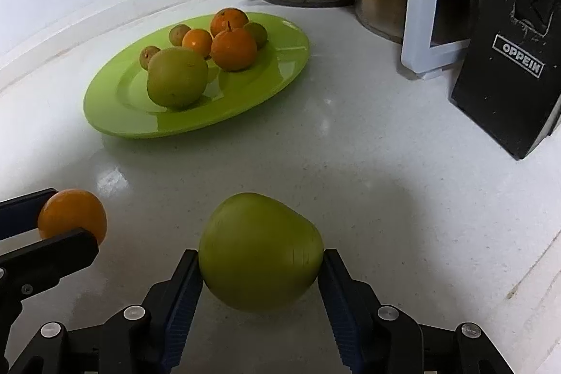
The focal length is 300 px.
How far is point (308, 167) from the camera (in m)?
0.18
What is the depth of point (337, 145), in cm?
18.7
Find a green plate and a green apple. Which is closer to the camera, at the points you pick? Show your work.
Green plate: at (118, 106), depth ≈ 23.3 cm
Green apple: at (260, 252), depth ≈ 9.6 cm
Comparison: 9.6 < 23.3
Answer: green apple
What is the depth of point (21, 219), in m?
0.11
